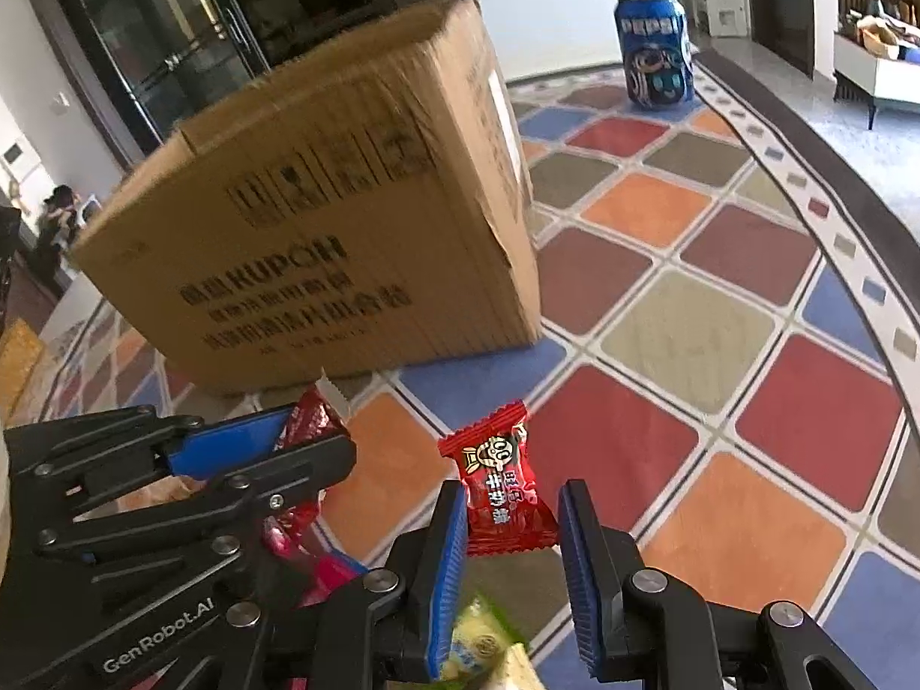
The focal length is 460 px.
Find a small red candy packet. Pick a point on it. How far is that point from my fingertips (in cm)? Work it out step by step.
Where the fingertips would meet: pixel (516, 496), depth ≈ 12.9 cm
Small red candy packet: pixel (503, 490), depth ≈ 11.6 cm
Forward = object depth - fingertip depth = 11.6 - 12.9 = -1.3 cm
Right of the fingertips ≈ -0.3 cm
Down from the fingertips ≈ -0.5 cm
Distance = sqrt(forward^2 + right^2 + down^2) = sqrt((-1.3)^2 + (-0.3)^2 + (-0.5)^2) = 1.4 cm
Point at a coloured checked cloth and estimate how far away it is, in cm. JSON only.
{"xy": [732, 378], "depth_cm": 18.7}
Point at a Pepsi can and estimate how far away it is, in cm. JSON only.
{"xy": [654, 49], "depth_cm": 30.1}
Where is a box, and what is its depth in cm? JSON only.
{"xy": [357, 228], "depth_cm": 16.1}
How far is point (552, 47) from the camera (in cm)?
111.0
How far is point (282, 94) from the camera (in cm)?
23.0
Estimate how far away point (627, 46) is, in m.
0.312
